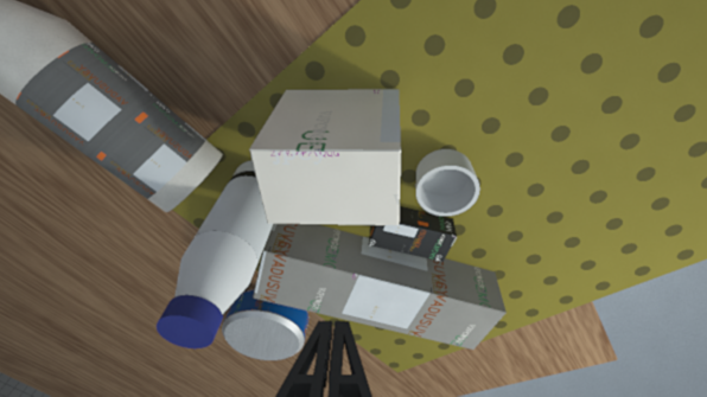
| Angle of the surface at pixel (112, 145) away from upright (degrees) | 74 |
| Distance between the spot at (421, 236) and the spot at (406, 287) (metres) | 0.045 |
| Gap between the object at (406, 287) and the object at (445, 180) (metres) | 0.064 |
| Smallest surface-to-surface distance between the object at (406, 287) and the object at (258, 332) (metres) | 0.039 |
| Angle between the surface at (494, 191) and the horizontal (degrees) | 0 |
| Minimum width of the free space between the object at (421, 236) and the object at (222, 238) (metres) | 0.078 |
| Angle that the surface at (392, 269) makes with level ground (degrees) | 90 |
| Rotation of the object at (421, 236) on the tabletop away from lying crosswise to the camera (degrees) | 13 |
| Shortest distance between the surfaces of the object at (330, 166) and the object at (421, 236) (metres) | 0.046 |
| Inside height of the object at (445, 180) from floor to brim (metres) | 0.021 |
